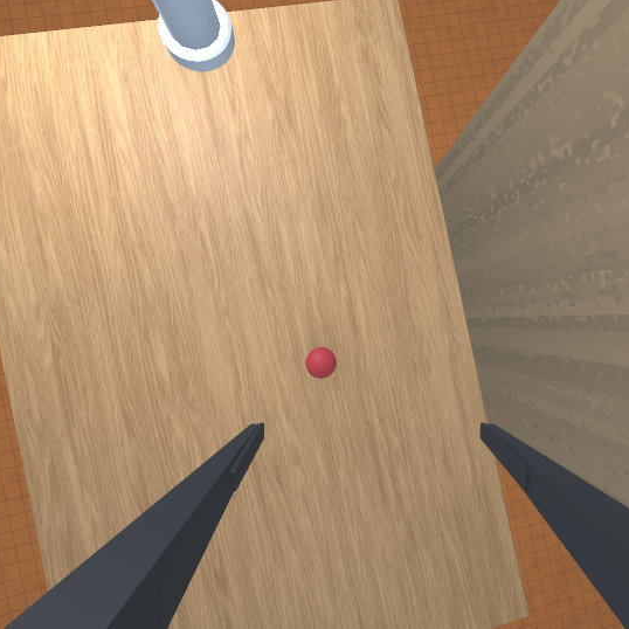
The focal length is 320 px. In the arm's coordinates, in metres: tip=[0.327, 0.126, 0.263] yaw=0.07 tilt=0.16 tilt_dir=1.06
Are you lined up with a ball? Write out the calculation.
Ball: pixel (320, 363)
Going straight down, the gripper lands at: (336, 355)
Offset right in the picture ≈ -0.020 m
Offset up in the picture ≈ -0.004 m
Picture right, in the arm's axes = (cos(yaw), sin(yaw)) = (cos(0.07), sin(0.07)) = (0.998, 0.070)
Picture up, in the arm's axes = (-sin(yaw), cos(yaw)) = (-0.070, 0.998)
Move = offset right × picture right + offset up × picture up = -0.020 × (0.998, 0.070) + (-0.004) × (-0.070, 0.998) = (-0.020, -0.005) m
Target = tip + move = (0.327, 0.126) + (-0.020, -0.005) = (0.307, 0.121) m
Length of the move = √((-0.020)² + (-0.005)²) = 0.021 m
Lined up (within 0.02 m)? 0.021 ≥ 0.02, so no
